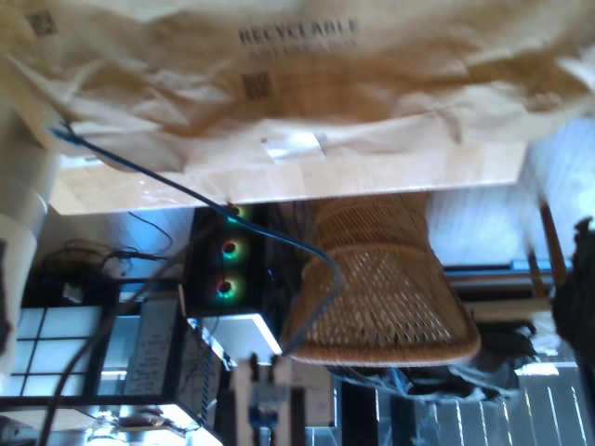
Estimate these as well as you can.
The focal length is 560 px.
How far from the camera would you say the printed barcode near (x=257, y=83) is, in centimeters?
around 47.2 cm

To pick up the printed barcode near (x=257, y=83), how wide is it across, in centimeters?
around 2.2 cm

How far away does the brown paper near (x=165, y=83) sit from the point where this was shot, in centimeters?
around 47.5 cm

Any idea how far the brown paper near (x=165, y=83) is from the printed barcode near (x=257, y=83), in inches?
around 3.0 in

